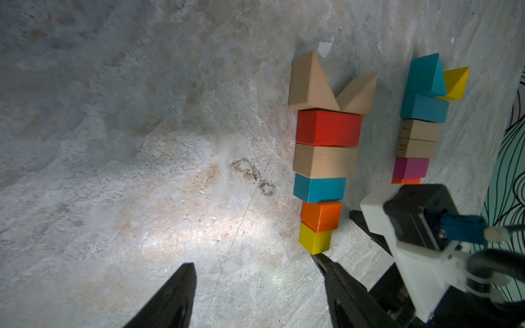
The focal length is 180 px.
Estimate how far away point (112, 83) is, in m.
0.12
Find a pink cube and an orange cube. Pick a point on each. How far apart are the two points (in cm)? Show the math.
Pink cube: pixel (411, 167), depth ≈ 26.5 cm
Orange cube: pixel (320, 214), depth ≈ 18.9 cm
Difference in the image plane ≈ 16.3 cm
Depth difference = 26.5 − 18.9 = 7.6 cm
Distance = √(difference in the image plane² + depth difference²) = √(16.3² + 7.6²) = 18.0 cm
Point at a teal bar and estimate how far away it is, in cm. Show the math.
Pixel: (314, 190)
Edges: (294, 187), (344, 192)
Size in pixels = √((344 − 294)² + (192 − 187)²) = 50 px
Real size ≈ 5.6 cm
Distance from the camera = focal length × real size ÷ size in pixels = 180 × 5.6 ÷ 50 = 20.2 cm
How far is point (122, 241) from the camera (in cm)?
14.4
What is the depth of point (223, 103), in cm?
15.5
